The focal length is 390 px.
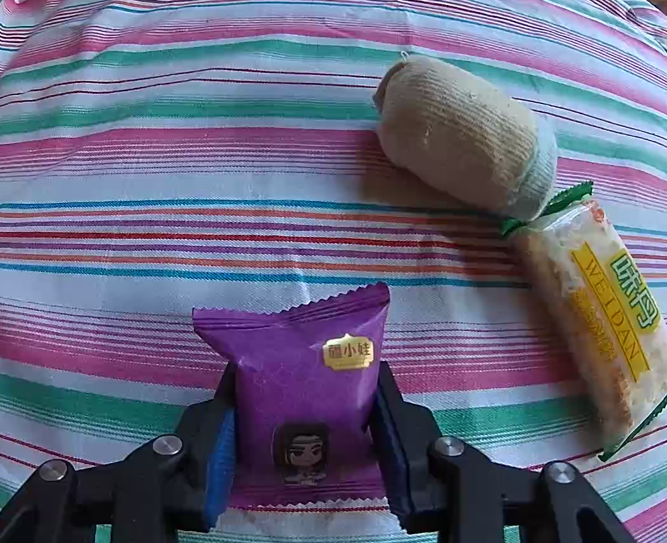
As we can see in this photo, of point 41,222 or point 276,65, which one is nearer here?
point 41,222

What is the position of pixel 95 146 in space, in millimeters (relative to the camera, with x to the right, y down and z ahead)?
(-110, -59, 150)

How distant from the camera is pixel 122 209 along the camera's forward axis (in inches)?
5.55

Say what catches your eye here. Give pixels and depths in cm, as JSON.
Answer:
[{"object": "yellow-labelled rice cracker packet", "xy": [600, 320], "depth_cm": 12.2}, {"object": "purple snack packet", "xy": [309, 370], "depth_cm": 9.5}, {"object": "rolled beige sock", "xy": [461, 136], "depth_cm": 12.4}, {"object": "striped tablecloth", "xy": [189, 142], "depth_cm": 15.6}]

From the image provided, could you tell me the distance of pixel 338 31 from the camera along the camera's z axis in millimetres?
191

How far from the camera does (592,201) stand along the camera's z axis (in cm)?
14.3

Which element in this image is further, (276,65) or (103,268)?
(276,65)

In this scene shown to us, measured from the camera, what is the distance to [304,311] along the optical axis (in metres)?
0.108

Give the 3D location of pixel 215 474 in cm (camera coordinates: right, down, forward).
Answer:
(-2.5, 4.4, 7.3)

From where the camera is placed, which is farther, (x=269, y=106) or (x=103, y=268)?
(x=269, y=106)

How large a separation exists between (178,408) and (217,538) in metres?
0.047

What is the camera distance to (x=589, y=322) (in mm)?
123

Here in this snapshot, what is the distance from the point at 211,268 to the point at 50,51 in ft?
0.663

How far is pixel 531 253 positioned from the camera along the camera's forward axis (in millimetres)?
139

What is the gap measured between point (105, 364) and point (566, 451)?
176 mm

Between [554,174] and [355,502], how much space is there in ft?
0.442

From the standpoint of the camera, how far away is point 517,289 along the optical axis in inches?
5.69

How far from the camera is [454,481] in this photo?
2.70 inches
